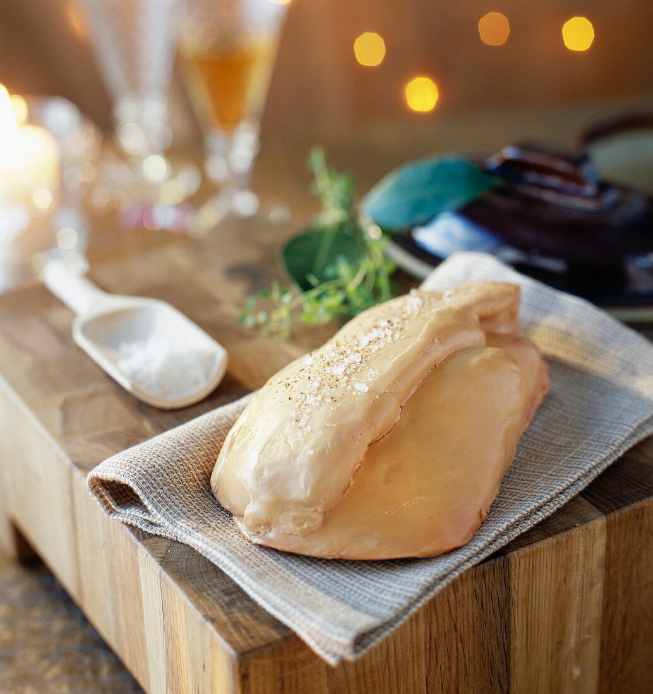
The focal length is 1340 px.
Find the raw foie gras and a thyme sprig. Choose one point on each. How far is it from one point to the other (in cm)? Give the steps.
Raw foie gras: pixel (386, 429), depth ≈ 54.2 cm
Thyme sprig: pixel (327, 264), depth ≈ 75.0 cm
Gap across the image ≈ 8.3 cm
Depth gap = 75.0 − 54.2 = 20.8 cm
Total distance = √(gap across the image² + depth gap²) = √(8.3² + 20.8²) = 22.4 cm
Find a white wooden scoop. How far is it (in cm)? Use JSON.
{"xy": [141, 341], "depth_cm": 68.1}
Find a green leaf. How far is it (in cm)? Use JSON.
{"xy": [424, 192], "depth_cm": 75.8}
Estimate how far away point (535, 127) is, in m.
1.134
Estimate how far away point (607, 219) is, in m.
0.734
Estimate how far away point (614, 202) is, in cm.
74.4
